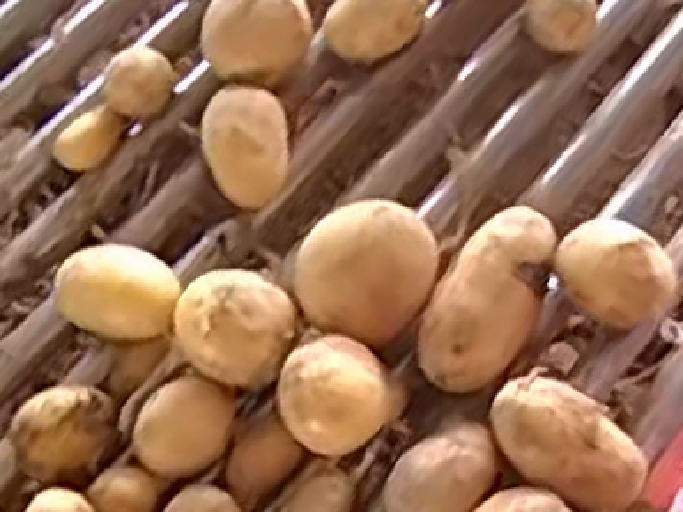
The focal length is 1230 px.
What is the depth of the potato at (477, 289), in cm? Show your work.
Opposite edges: (533, 209), (443, 390)
Physical span ≈ 7.8 cm
Span in the image = √((533 - 443)² + (390 - 209)²) = 202 px
Depth = focal length × physical span / span in the image = 1230 × 7.8 / 202 = 47.5 cm
